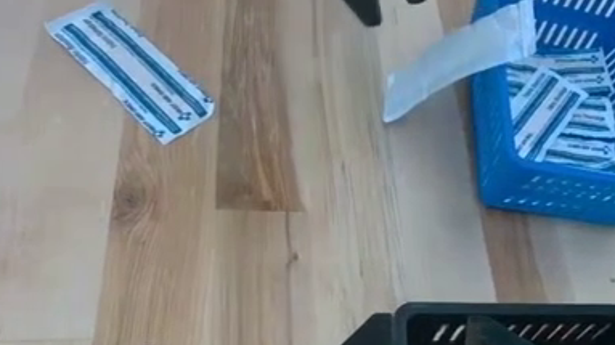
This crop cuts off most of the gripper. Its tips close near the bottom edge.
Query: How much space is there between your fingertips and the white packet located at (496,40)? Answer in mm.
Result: 176 mm
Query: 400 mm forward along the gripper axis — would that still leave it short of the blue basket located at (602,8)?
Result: no
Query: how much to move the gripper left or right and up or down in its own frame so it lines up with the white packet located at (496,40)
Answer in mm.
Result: right by 42 mm, up by 59 mm
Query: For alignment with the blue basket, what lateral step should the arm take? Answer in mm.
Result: right by 123 mm
